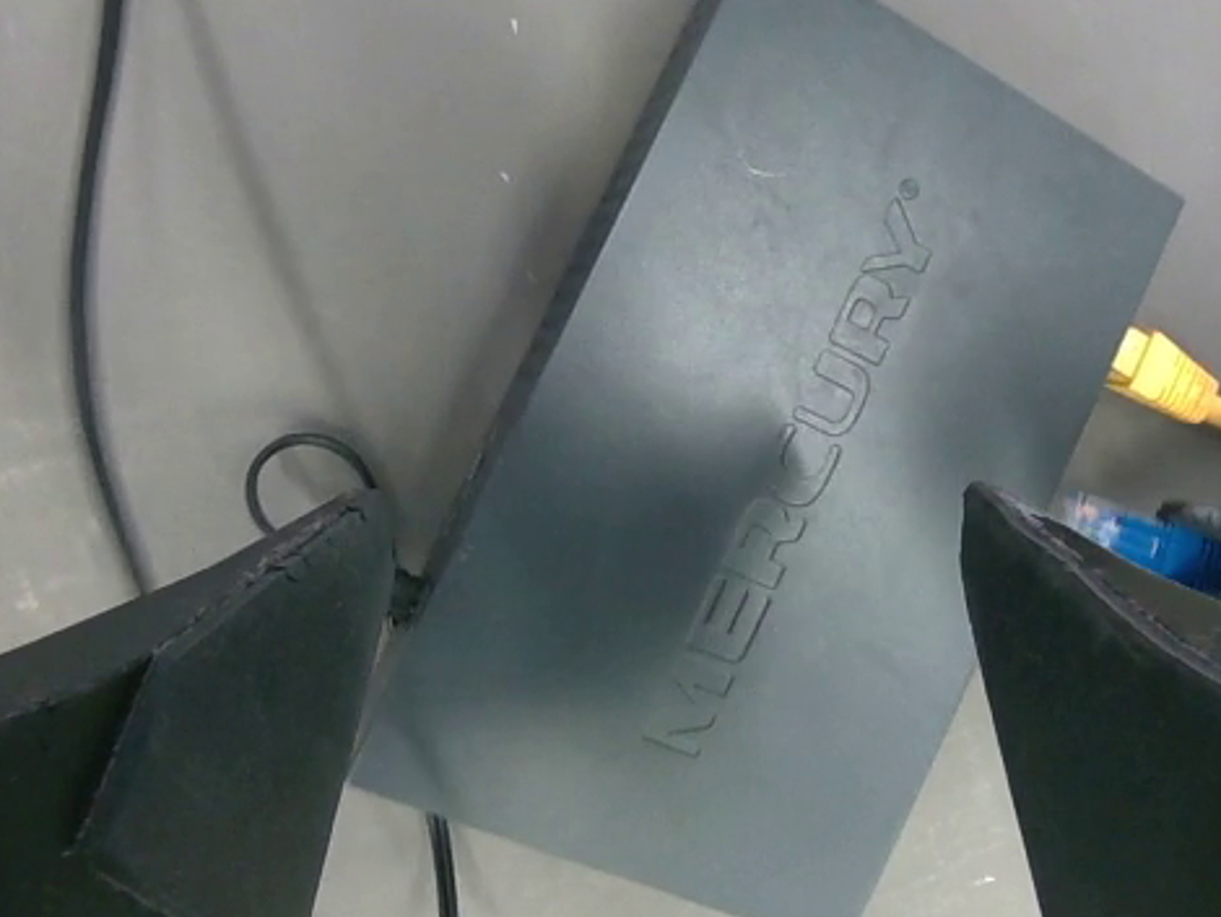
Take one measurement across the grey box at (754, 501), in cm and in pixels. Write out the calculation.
Physical size ≈ 15.6 cm
Opposite edges: (591, 864), (956, 54)
Size in pixels = √((956 - 591)² + (864 - 54)²) = 888 px
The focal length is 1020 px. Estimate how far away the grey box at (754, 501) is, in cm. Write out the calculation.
Depth = focal length · physical size / size in pixels = 1020 · 15.6 / 888 = 17.9 cm
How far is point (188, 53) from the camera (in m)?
0.174
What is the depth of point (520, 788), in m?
0.171
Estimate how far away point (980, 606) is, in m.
0.138
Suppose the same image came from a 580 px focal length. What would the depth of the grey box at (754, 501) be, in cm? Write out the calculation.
Depth = focal length · physical size / size in pixels = 580 · 15.6 / 888 = 10.2 cm
